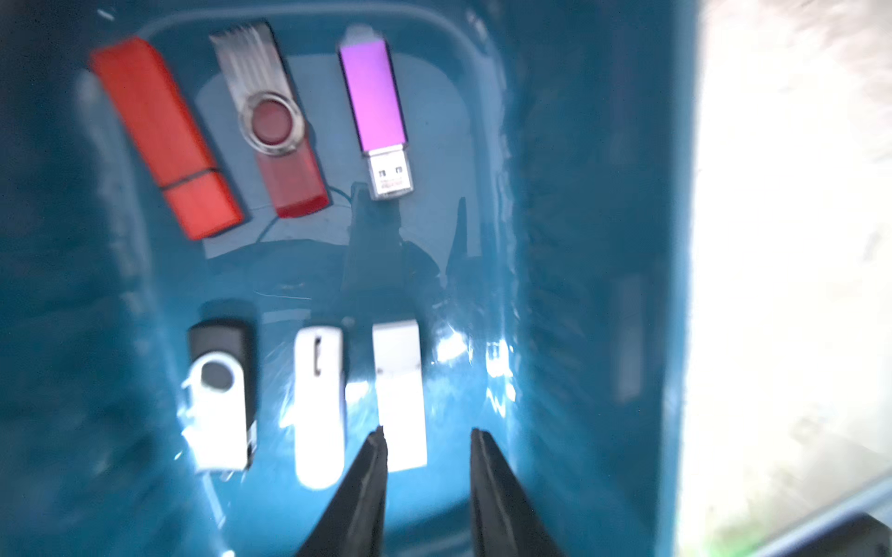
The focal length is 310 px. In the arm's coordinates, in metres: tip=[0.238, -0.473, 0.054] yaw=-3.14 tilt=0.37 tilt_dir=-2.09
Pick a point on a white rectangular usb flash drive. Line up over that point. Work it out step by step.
White rectangular usb flash drive: pixel (400, 386)
Where the gripper would land: (422, 398)
Error right in the image ≈ -0.009 m
Error up in the image ≈ 0.005 m
Image right, in the arm's axes = (cos(yaw), sin(yaw)) = (cos(-3.14), sin(-3.14)) = (-1.000, -0.002)
Image up, in the arm's axes = (-sin(yaw), cos(yaw)) = (0.002, -1.000)
Move = error right * image right + error up * image up = -0.009 * (-1.000, -0.002) + 0.005 * (0.002, -1.000) = (0.009, -0.005) m
Target = tip + move = (0.238, -0.473) + (0.009, -0.005) = (0.247, -0.478) m
Length of the move = sqrt(0.009^2 + (-0.005)^2) = 0.010 m
Lined up before the move (within 0.02 m)? 0.010 < 0.02, so yes
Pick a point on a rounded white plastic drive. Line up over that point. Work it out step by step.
Rounded white plastic drive: pixel (319, 404)
Where the gripper would land: (422, 398)
Error right in the image ≈ -0.038 m
Error up in the image ≈ 0.001 m
Image right, in the arm's axes = (cos(yaw), sin(yaw)) = (cos(-3.14), sin(-3.14)) = (-1.000, -0.002)
Image up, in the arm's axes = (-sin(yaw), cos(yaw)) = (0.002, -1.000)
Move = error right * image right + error up * image up = -0.038 * (-1.000, -0.002) + 0.001 * (0.002, -1.000) = (0.038, -0.001) m
Target = tip + move = (0.238, -0.473) + (0.038, -0.001) = (0.276, -0.474) m
Length of the move = sqrt(0.038^2 + (-0.001)^2) = 0.038 m
Lined up before the move (within 0.02 m)? 0.038 >= 0.02, so no
